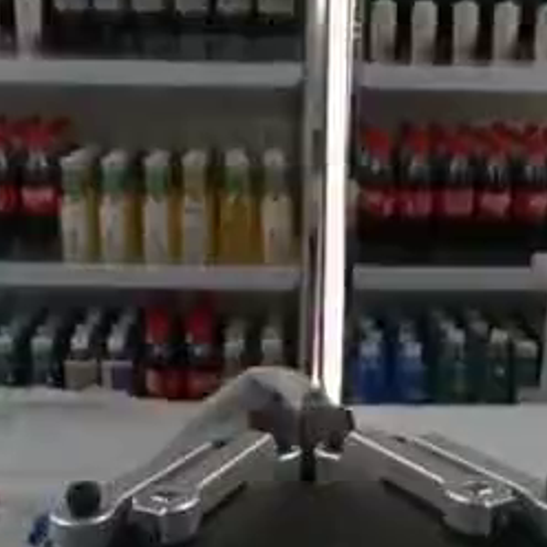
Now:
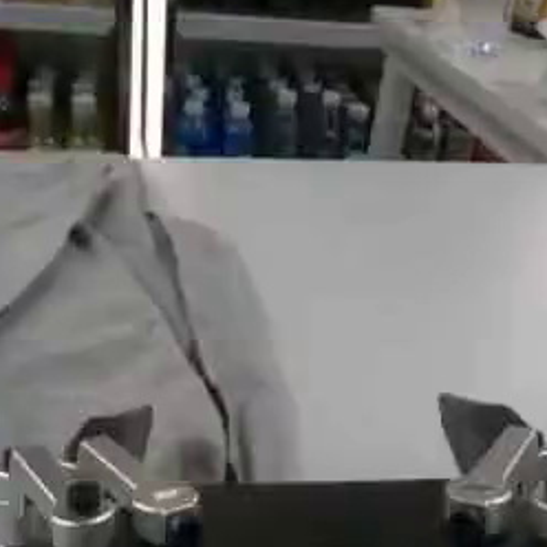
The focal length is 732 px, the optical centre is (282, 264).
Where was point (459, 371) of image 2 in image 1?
out of view
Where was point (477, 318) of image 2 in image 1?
out of view
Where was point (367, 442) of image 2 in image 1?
out of view
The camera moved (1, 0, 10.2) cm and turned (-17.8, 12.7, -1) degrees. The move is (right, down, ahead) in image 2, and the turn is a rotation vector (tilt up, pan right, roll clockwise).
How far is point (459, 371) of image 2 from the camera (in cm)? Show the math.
In image 1: out of view, so can't triangulate
Depth by eye ≈ 33.0 cm
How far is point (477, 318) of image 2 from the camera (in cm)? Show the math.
In image 1: out of view, so can't triangulate
Depth by eye ≈ 37.1 cm
